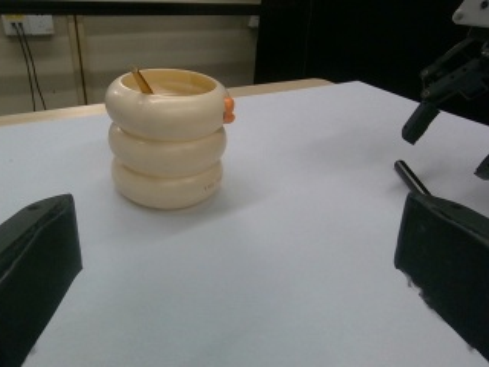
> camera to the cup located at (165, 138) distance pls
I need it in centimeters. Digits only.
24.4
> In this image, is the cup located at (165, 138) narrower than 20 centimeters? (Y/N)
Y
